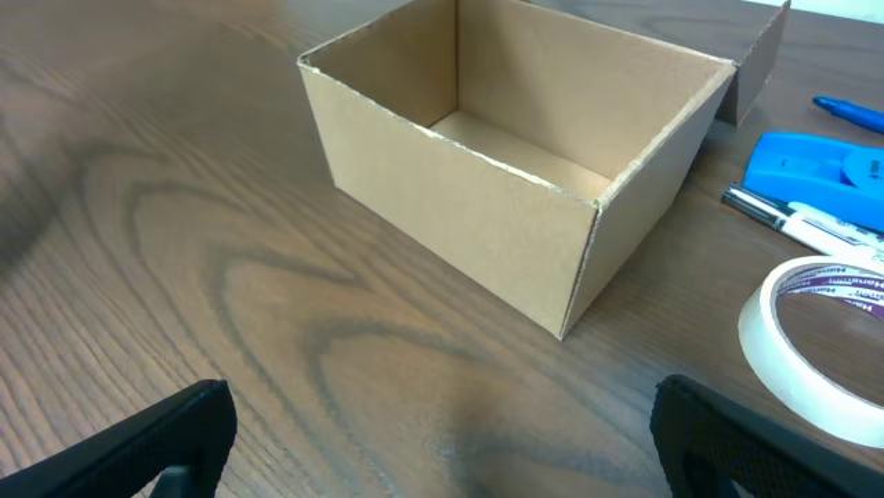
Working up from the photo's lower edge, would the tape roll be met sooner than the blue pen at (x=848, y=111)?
Yes.
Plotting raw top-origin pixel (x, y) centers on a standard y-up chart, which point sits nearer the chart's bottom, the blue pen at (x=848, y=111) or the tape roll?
The blue pen.
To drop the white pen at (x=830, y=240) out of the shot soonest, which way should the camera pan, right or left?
Left.
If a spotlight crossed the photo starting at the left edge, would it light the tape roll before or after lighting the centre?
After.
